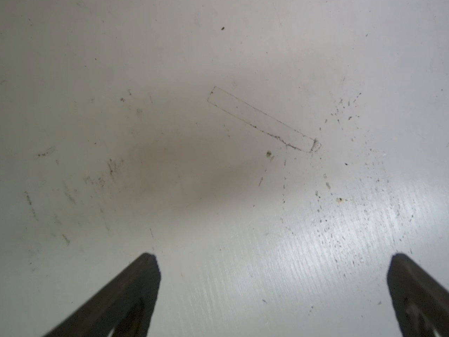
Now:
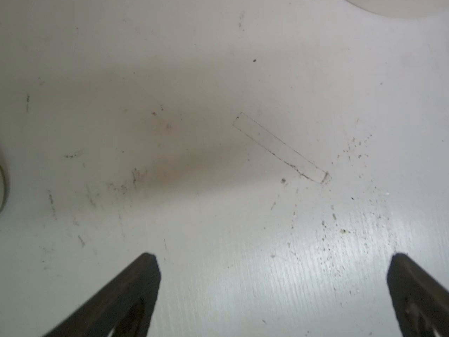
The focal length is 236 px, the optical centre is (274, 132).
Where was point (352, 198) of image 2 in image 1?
[346, 163]
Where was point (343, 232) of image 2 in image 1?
[339, 200]
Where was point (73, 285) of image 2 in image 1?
[64, 283]
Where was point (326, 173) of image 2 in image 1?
[314, 140]
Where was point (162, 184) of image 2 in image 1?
[141, 172]
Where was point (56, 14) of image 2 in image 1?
[5, 8]
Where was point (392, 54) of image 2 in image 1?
[376, 1]
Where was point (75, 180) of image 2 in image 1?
[51, 178]
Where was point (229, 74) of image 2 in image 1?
[196, 46]
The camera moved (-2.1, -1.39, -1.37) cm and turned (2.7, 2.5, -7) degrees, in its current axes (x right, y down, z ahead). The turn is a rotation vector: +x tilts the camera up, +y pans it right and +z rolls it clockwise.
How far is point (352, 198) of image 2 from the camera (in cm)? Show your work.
Match in image 1: (346, 163)
Lens distortion: small, but non-square pixels can throw off triangulation
Depth by eye ≈ 19.4 cm
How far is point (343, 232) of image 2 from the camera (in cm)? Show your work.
Match in image 1: (339, 200)
Lens distortion: small, but non-square pixels can throw off triangulation
Depth by eye ≈ 19.1 cm
